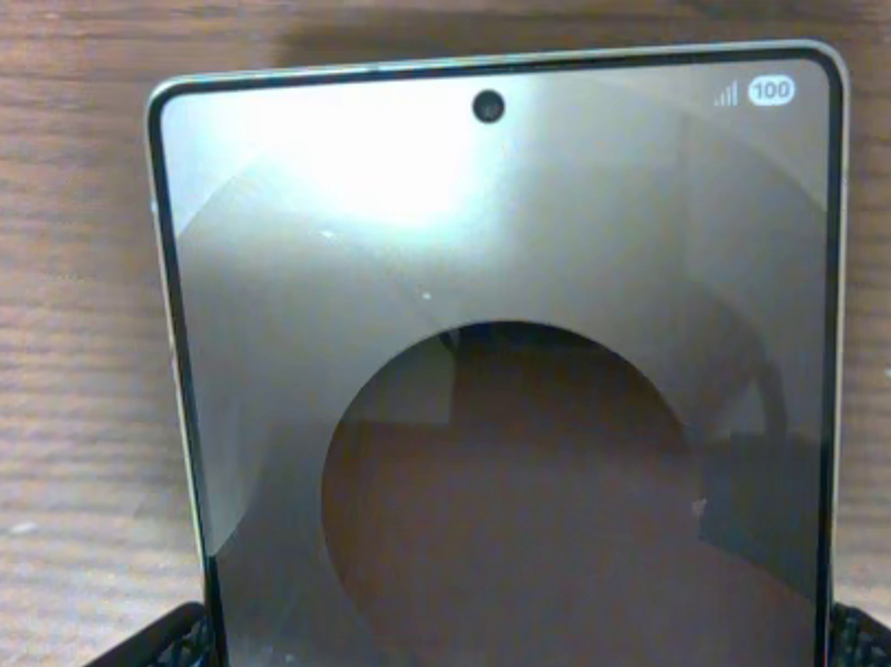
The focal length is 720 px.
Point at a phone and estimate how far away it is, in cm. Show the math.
Location: (502, 249)
Edges: (181, 416), (837, 416)
Size in the image = 837 - 181 = 656 px
True size ~ 8.2 cm
Distance = focal length * true size / size in the image = 720 * 8.2 / 656 = 9.0 cm
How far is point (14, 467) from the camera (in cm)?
11.5
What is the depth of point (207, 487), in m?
0.090
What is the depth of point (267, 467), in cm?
9.0
